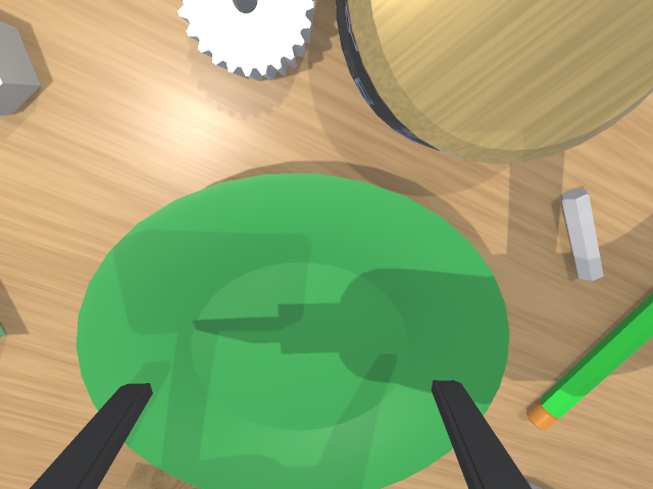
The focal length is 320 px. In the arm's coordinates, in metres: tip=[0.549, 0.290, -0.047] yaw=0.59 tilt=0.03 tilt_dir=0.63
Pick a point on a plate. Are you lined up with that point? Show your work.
Plate: pixel (292, 333)
Going straight down, the gripper lands at: (296, 320)
Error right in the image ≈ -0.002 m
Error up in the image ≈ -0.007 m
Image right, in the arm's axes = (cos(yaw), sin(yaw)) = (cos(0.59), sin(0.59)) = (0.831, 0.556)
Image up, in the arm's axes = (-sin(yaw), cos(yaw)) = (-0.556, 0.831)
Move = error right × image right + error up × image up = -0.002 × (0.831, 0.556) + (-0.007) × (-0.556, 0.831) = (0.002, -0.007) m
Target = tip + move = (0.549, 0.290) + (0.002, -0.007) = (0.551, 0.283) m
Distance to move = √(0.002² + (-0.007)²) = 0.007 m
Lined up (within 0.02 m)? 0.007 < 0.02, so yes
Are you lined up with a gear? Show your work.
Gear: pixel (250, 34)
Going straight down, the gripper lands at: (296, 320)
Error right in the image ≈ -0.007 m
Error up in the image ≈ 0.099 m
Image right, in the arm's axes = (cos(yaw), sin(yaw)) = (cos(0.59), sin(0.59)) = (0.831, 0.556)
Image up, in the arm's axes = (-sin(yaw), cos(yaw)) = (-0.556, 0.831)
Move = error right × image right + error up × image up = -0.007 × (0.831, 0.556) + 0.099 × (-0.556, 0.831) = (-0.061, 0.078) m
Target = tip + move = (0.549, 0.290) + (-0.061, 0.078) = (0.488, 0.368) m
Distance to move = √((-0.061)² + 0.078²) = 0.099 m
Lined up (within 0.02 m)? 0.099 ≥ 0.02, so no
